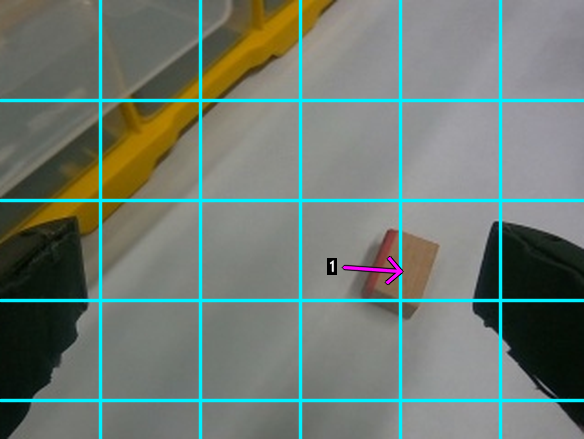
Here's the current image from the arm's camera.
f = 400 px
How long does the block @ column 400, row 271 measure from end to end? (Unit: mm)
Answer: 38
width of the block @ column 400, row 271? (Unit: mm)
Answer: 24
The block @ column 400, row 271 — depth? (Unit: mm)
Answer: 180
